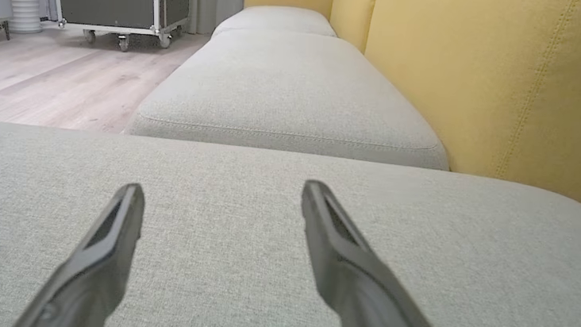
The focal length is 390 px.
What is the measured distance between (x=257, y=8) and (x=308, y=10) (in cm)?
32.2

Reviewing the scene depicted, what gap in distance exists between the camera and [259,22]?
1.828 meters

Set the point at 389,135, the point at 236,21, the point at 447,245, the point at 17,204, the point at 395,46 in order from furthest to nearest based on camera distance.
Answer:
the point at 236,21
the point at 395,46
the point at 389,135
the point at 447,245
the point at 17,204

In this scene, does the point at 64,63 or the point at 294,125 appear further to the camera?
the point at 64,63

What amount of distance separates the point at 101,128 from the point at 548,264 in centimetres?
139.7

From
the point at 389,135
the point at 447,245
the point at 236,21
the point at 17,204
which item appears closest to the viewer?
the point at 17,204

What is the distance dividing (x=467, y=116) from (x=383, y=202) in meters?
0.408

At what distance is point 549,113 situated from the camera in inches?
23.82

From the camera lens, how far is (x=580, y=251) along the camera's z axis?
0.380 meters

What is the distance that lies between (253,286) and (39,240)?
0.159 meters

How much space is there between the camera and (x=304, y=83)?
2.666 ft

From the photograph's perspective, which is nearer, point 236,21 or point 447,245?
point 447,245

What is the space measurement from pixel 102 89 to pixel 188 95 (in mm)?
1340

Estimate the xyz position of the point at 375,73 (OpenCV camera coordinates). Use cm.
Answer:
(21.6, -23.5, 107.6)

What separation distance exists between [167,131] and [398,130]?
1.273 feet

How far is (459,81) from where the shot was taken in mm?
771

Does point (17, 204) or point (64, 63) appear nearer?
point (17, 204)

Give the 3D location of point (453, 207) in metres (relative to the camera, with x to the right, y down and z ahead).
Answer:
(0.154, 0.042, 0.409)

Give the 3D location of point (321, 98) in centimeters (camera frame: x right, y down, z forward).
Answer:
(5.4, -12.0, 74.9)

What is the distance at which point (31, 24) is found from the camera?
280.2 centimetres

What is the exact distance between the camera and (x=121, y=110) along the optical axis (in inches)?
61.86

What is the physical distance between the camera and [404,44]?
1.133 m

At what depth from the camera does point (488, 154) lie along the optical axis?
67.0 cm
